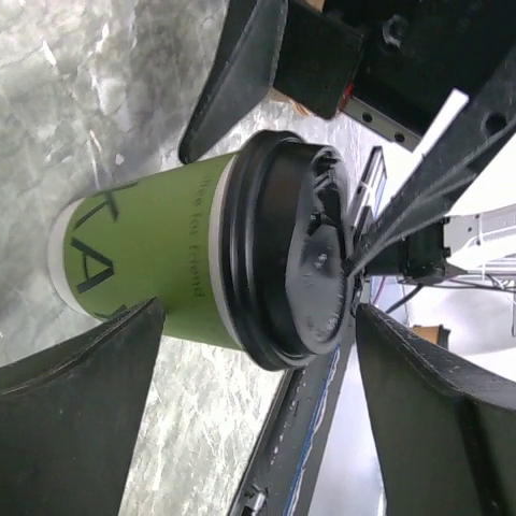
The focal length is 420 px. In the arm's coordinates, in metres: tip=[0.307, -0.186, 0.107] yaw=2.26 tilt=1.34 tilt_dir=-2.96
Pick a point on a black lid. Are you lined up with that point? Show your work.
Black lid: pixel (286, 228)
Spot straight below the gripper: (257, 310)
Offset right in the image ≈ -0.014 m (measured parallel to the ground, though from here the point appears right of the landing spot)
Offset up in the image ≈ 0.026 m
Image right, in the arm's axes = (cos(yaw), sin(yaw)) = (cos(2.26), sin(2.26)) = (-0.636, 0.772)
Image up, in the arm's axes = (-sin(yaw), cos(yaw)) = (-0.772, -0.636)
Move = offset right × image right + offset up × image up = -0.014 × (-0.636, 0.772) + 0.026 × (-0.772, -0.636) = (-0.011, -0.027) m
Goal = tip + move = (0.307, -0.186) + (-0.011, -0.027) = (0.296, -0.213) m
Length of the move = √((-0.011)² + (-0.027)²) = 0.029 m
Lined up (within 0.02 m)? 0.029 ≥ 0.02, so no
